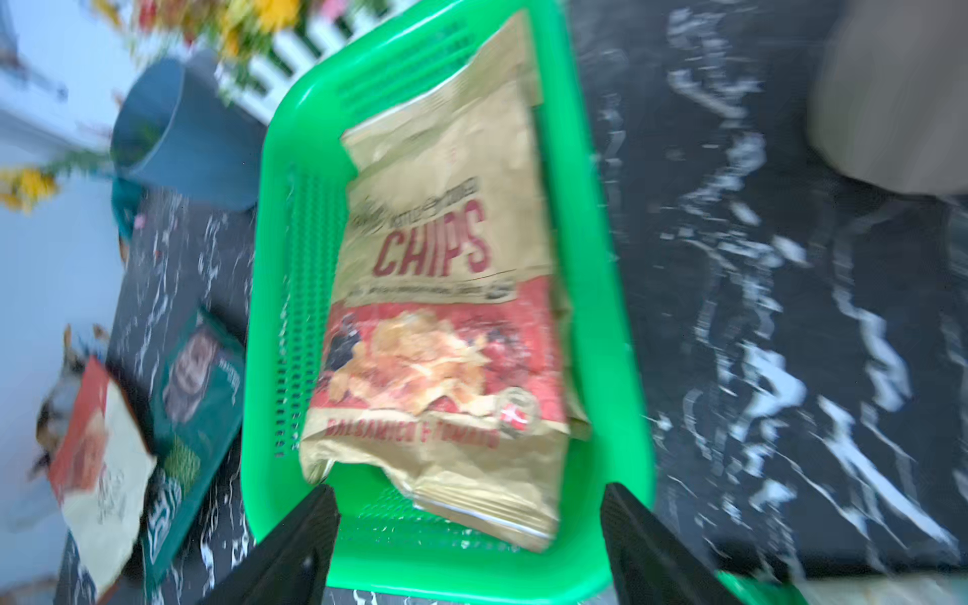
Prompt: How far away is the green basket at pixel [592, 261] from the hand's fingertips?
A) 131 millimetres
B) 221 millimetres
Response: A

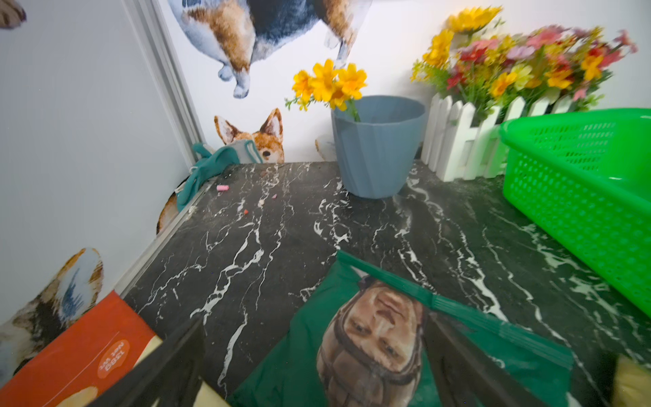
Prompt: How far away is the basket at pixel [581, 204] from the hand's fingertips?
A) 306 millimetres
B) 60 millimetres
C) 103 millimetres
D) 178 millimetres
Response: A

